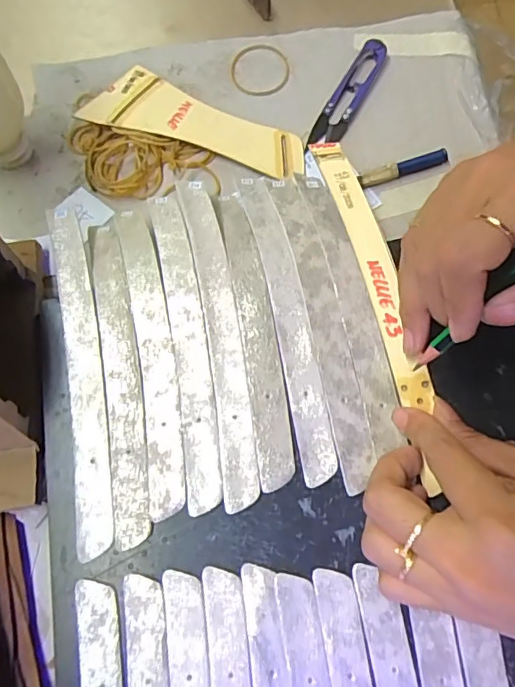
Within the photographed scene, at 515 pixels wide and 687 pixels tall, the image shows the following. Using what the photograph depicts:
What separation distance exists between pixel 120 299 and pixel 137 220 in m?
0.06

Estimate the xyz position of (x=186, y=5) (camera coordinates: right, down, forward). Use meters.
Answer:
(-0.056, -0.266, 0.403)

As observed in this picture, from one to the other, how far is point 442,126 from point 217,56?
173 mm

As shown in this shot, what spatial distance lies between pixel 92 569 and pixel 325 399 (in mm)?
141

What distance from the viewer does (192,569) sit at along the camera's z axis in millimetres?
247

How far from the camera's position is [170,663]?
0.24m

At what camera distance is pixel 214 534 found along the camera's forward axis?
25.1 cm

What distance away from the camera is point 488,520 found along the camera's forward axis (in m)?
0.19

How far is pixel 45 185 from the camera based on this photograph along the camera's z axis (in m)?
0.36

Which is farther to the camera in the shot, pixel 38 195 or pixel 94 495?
pixel 38 195

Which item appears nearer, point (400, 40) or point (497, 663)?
point (497, 663)

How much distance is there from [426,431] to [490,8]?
1491 mm

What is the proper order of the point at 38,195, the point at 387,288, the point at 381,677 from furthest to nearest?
1. the point at 38,195
2. the point at 387,288
3. the point at 381,677

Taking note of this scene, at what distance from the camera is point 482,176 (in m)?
0.21

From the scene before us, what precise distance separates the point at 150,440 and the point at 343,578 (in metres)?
0.12

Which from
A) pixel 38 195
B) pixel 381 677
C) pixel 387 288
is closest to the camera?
pixel 381 677

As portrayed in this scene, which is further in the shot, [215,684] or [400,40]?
[400,40]

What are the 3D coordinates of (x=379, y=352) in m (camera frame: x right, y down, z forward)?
(0.065, 0.005, 0.273)

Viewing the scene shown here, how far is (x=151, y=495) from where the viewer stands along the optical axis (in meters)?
0.26

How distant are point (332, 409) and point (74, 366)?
0.453 ft

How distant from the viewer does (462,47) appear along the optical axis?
0.38 m

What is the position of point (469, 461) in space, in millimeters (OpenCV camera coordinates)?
(87, 48, 210)

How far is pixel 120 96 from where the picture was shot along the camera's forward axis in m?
0.36
